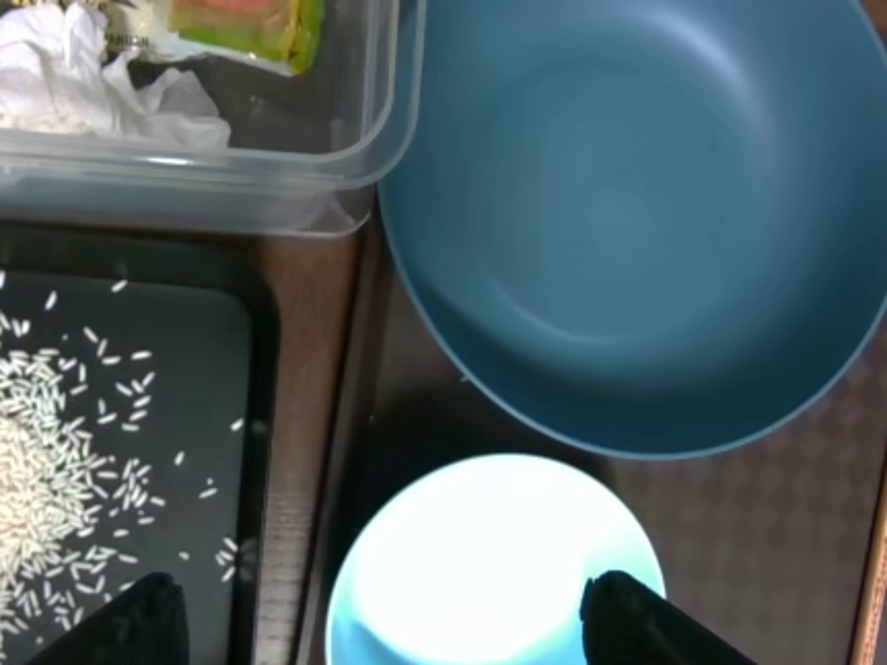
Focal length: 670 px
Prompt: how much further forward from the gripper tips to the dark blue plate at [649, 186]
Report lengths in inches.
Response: I'd say 8.5 in.

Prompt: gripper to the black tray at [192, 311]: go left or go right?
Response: Looks like left.

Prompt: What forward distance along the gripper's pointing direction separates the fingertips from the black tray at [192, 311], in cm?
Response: Roughly 16.6 cm.

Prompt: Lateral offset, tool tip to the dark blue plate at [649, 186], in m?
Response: Maybe 0.113 m to the right.

